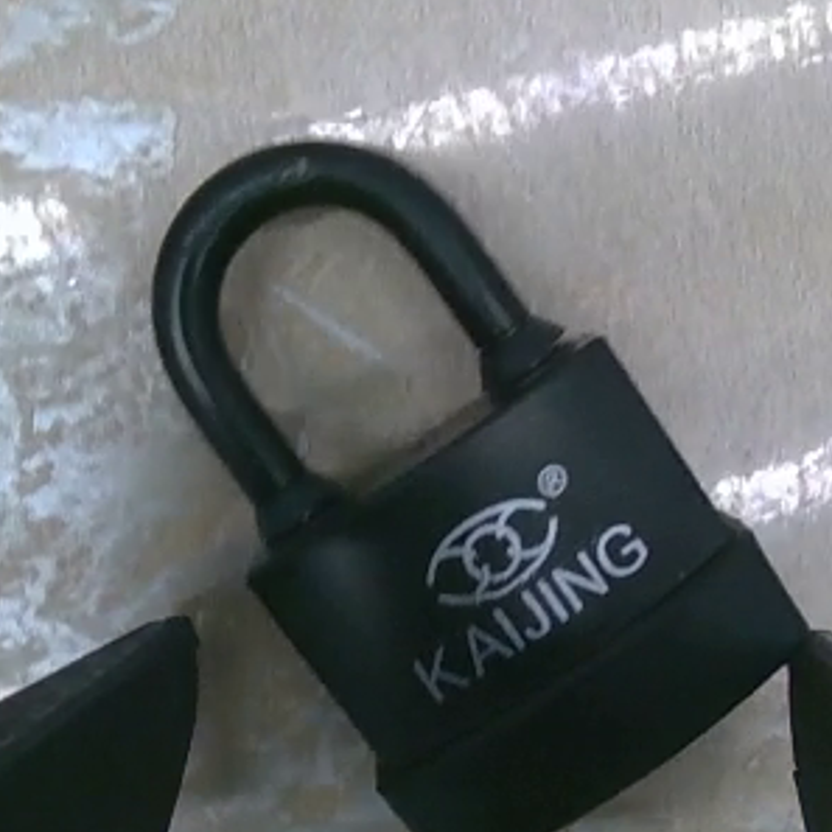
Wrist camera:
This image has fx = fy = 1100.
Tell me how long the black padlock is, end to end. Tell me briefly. End to end, the black padlock spans about 0.090 meters.
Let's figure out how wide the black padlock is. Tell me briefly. Side to side, the width of the black padlock is about 0.052 meters.
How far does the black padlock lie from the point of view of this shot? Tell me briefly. The distance from the camera to the black padlock is 0.130 meters.
